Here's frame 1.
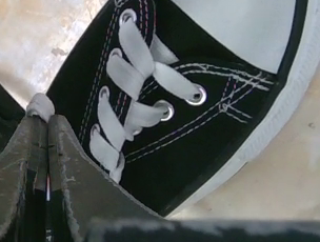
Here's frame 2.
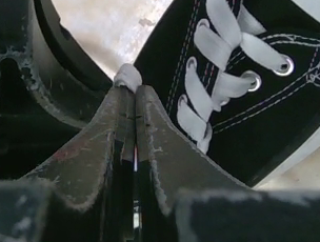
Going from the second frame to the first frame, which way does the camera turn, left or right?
right
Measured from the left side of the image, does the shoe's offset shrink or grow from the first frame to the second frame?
grow
